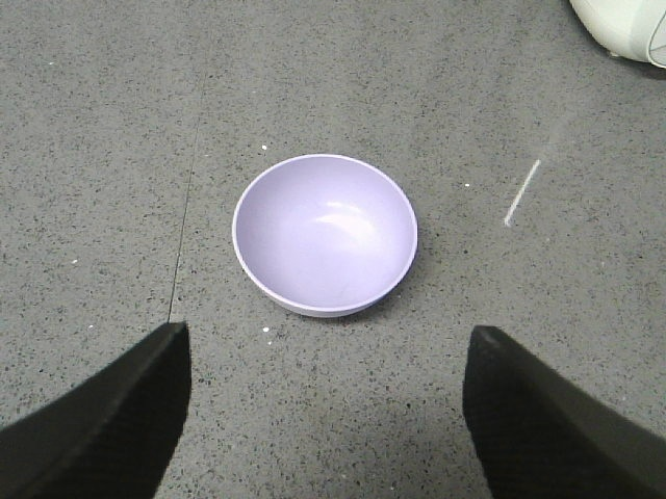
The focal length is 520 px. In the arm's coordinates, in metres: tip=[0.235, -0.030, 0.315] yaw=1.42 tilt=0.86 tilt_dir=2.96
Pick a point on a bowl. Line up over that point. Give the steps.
Bowl: pixel (325, 228)
Where the gripper would land: (308, 458)
Error right in the picture ≈ 0.007 m
Error up in the picture ≈ 0.170 m
Picture right, in the arm's axes = (cos(yaw), sin(yaw)) = (cos(1.42), sin(1.42)) = (0.150, 0.989)
Picture up, in the arm's axes = (-sin(yaw), cos(yaw)) = (-0.989, 0.150)
Move = error right × picture right + error up × picture up = 0.007 × (0.150, 0.989) + 0.170 × (-0.989, 0.150) = (-0.167, 0.032) m
Target = tip + move = (0.235, -0.030) + (-0.167, 0.032) = (0.068, 0.002) m
Length of the move = √((-0.167)² + 0.032²) = 0.170 m
Already lined up (within 0.02 m)? 0.170 ≥ 0.02, so no
